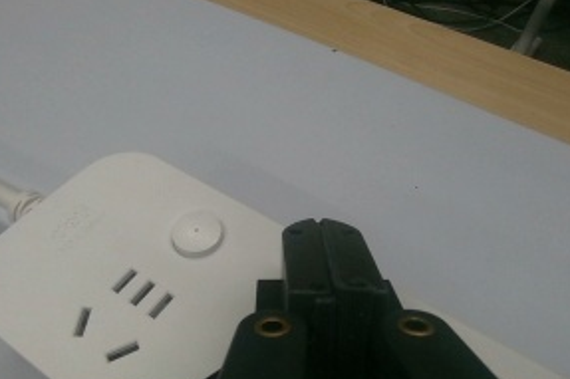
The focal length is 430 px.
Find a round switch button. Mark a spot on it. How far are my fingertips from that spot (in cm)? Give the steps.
Where the fingertips would meet: at (305, 255), depth ~ 11.2 cm
Round switch button: at (195, 233), depth ~ 12.0 cm
Forward = object depth - fingertip depth = 12.0 - 11.2 = 0.8 cm
Right of the fingertips ~ -3.0 cm
Down from the fingertips ~ -0.6 cm
Distance = sqrt(forward**2 + right**2 + down**2) = sqrt(0.8**2 + (-3.0)**2 + (-0.6)**2) = 3.2 cm
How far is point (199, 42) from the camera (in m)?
0.23
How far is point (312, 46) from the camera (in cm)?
23.2
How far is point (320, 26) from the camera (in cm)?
28.1
